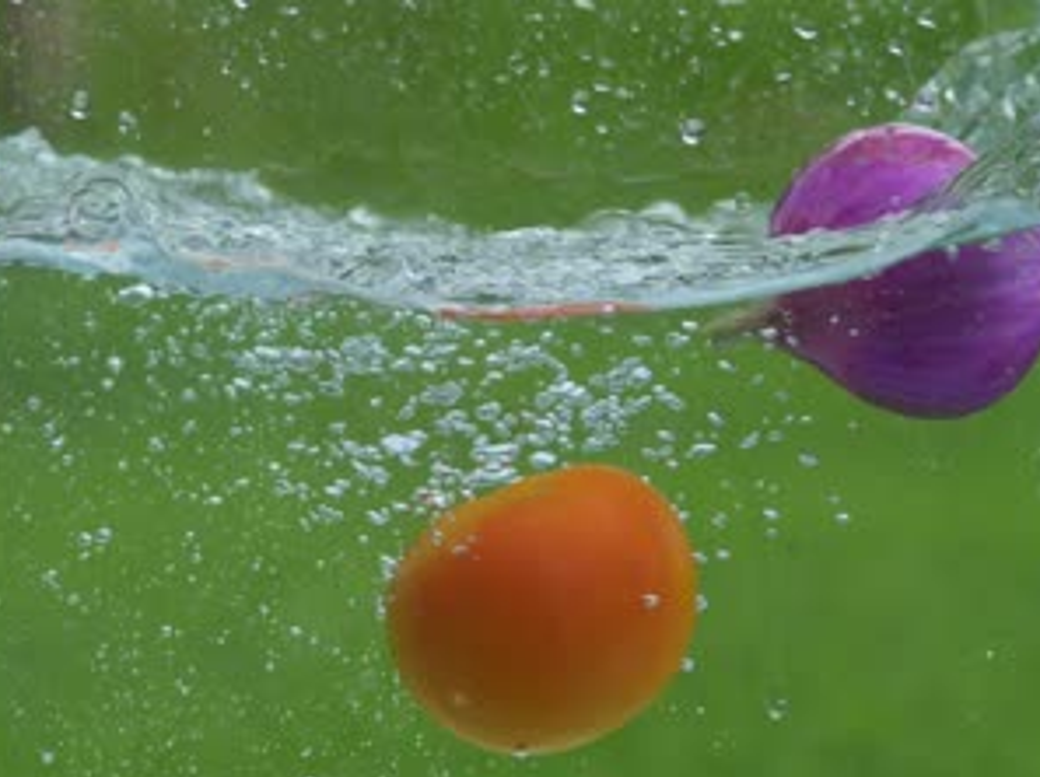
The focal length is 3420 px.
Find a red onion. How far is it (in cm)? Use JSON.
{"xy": [922, 295], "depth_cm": 77.5}
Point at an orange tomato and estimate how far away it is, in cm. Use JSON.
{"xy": [544, 610], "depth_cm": 73.8}
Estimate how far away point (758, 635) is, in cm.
77.5
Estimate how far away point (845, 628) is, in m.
0.783
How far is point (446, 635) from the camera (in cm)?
74.6
